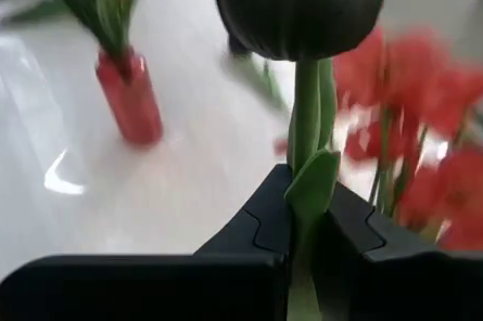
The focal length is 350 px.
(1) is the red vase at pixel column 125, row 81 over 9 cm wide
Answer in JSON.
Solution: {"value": false}
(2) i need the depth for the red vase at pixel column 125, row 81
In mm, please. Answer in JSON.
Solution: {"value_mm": 360}
